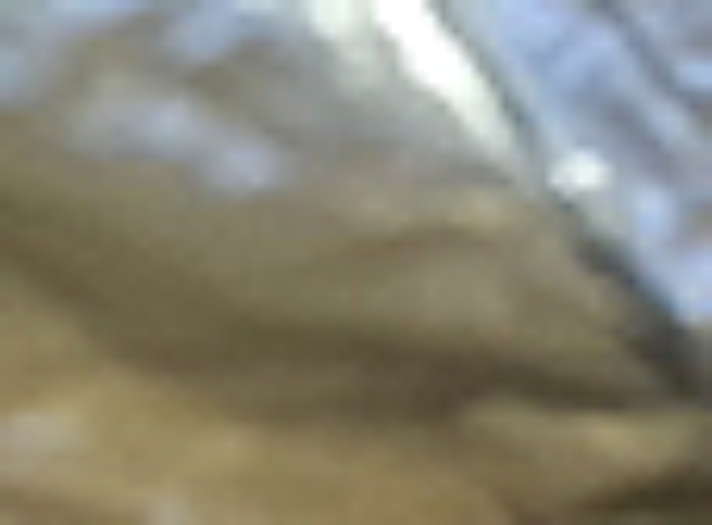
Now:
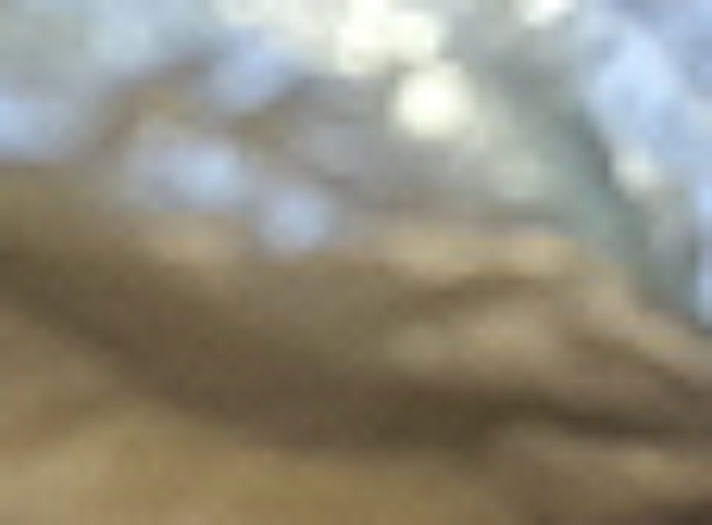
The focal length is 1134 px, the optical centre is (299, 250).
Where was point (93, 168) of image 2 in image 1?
moved
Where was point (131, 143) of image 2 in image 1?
moved
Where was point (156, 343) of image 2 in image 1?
moved
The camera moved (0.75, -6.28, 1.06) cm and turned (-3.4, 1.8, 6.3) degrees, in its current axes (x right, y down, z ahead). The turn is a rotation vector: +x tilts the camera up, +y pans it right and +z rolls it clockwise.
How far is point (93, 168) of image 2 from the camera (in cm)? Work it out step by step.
In image 1: it moved, so can't triangulate
Depth by eye ≈ 7.2 cm
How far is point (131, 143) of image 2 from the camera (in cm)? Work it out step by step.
In image 1: it moved, so can't triangulate
Depth by eye ≈ 7.3 cm
